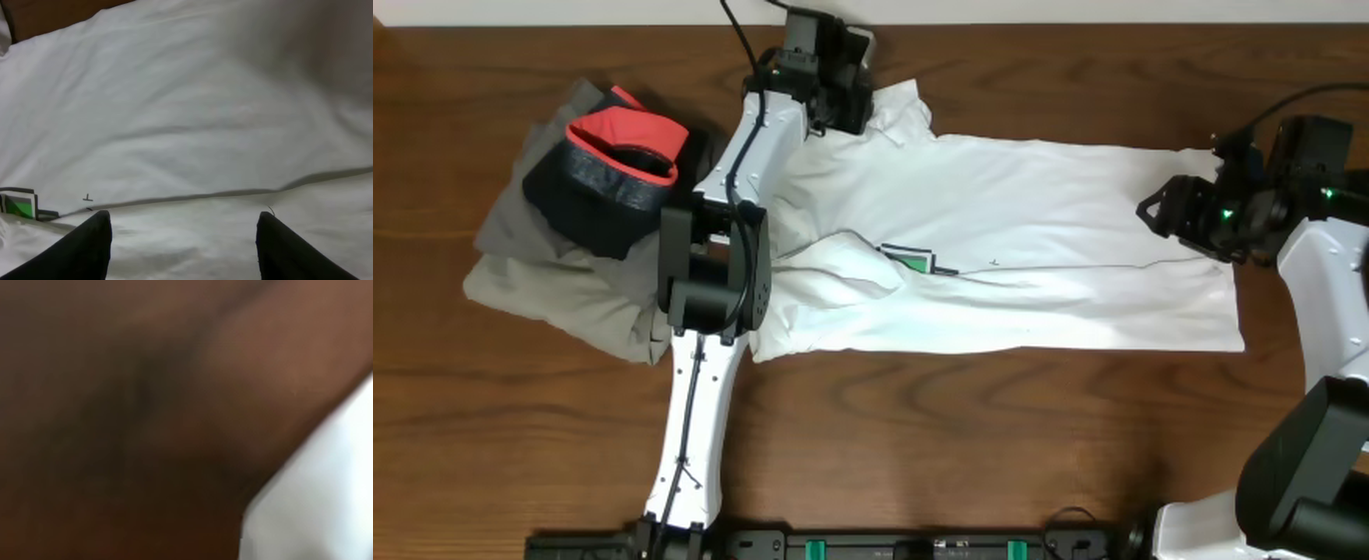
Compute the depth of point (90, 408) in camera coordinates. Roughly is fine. 11cm
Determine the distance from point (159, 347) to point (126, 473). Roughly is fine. 3cm
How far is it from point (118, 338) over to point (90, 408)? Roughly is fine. 2cm
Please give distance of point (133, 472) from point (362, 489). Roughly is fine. 5cm
